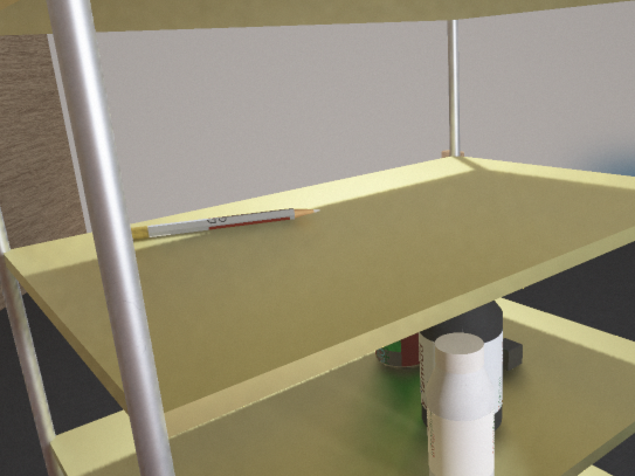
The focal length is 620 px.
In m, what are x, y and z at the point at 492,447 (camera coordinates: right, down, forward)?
(0.111, 0.133, 0.387)

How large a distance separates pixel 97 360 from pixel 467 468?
0.232m

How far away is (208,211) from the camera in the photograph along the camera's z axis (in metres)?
0.536

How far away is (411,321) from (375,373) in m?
0.277

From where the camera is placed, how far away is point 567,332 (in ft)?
1.966

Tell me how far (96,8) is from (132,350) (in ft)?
0.537

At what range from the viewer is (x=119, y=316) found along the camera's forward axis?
20.9 cm

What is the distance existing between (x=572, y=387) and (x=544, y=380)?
0.93 inches

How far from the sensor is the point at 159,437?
8.83 inches

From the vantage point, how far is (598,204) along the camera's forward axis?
457 millimetres

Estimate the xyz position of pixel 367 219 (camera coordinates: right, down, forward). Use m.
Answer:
(0.038, -0.014, 0.468)

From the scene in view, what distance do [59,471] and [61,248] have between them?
7.47 inches

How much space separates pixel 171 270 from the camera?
38.9 centimetres

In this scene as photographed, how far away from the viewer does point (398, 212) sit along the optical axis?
48.1cm

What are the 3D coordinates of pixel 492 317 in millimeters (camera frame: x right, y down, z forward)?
(124, 56, 434)

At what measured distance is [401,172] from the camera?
635 millimetres

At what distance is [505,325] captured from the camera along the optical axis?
0.627 metres
